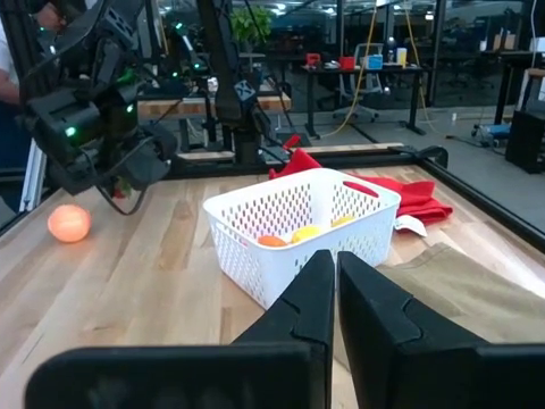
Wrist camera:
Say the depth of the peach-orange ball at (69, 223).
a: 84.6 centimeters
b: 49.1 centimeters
b
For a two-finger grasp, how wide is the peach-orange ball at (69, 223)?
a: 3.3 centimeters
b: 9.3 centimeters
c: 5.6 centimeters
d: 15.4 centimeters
c
